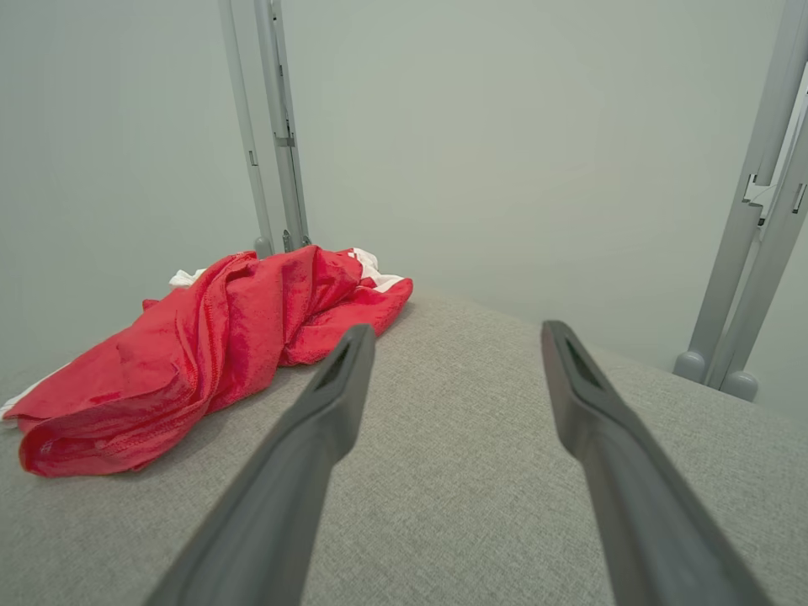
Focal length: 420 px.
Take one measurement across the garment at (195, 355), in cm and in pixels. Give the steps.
Actual span ≈ 37.3 cm
Edges: (18, 455), (372, 256)
Span in pixels = sqrt((372 - 18)^2 + (455 - 256)^2) = 406 px
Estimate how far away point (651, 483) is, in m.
0.064
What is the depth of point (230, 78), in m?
0.912
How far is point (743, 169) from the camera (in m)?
0.518
